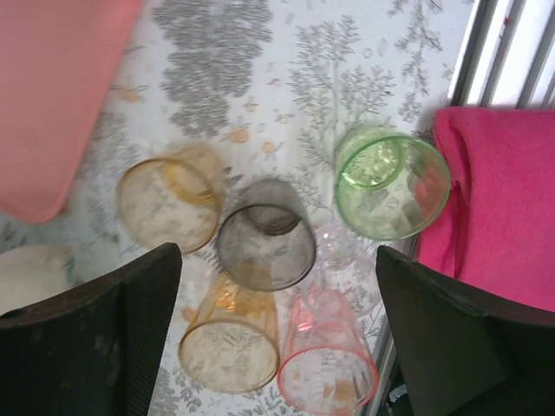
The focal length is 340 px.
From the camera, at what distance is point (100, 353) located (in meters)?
0.081

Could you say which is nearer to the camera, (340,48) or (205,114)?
(340,48)

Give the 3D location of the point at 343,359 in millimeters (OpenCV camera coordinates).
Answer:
(63, 136, 306)

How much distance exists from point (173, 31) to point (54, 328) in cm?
25.3

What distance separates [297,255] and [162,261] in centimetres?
16.9

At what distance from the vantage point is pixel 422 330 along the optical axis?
3.96 inches

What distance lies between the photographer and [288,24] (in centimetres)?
25.2

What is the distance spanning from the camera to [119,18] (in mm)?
254

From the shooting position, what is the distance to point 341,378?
30.7 cm

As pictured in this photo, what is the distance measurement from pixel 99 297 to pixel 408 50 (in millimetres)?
265

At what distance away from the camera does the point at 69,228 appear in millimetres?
338

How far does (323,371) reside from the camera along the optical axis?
0.307m

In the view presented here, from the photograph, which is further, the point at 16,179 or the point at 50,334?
the point at 16,179

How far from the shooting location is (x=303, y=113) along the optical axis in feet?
0.915

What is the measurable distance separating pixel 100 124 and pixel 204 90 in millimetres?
98

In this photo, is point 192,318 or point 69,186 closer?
point 69,186

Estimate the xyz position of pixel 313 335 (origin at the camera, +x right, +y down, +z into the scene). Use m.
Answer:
(0.032, 0.104, 0.278)
